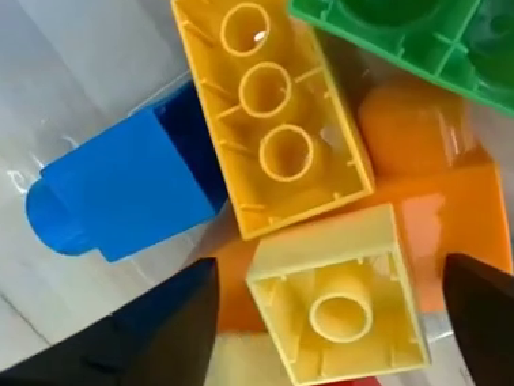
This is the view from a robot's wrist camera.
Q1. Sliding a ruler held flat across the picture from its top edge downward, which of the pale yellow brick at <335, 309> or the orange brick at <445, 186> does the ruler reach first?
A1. The orange brick

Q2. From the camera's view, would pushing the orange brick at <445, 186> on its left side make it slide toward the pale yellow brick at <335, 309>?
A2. No

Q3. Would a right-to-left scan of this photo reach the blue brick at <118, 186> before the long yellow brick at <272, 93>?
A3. No

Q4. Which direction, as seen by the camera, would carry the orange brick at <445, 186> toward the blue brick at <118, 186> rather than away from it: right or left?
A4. Left

